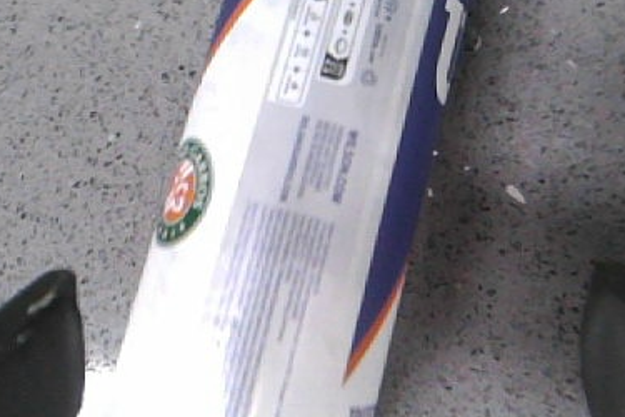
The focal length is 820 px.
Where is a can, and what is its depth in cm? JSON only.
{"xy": [262, 322], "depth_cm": 20.7}
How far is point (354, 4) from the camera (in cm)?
22.2
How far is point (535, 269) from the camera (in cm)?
26.7
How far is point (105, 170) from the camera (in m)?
0.30
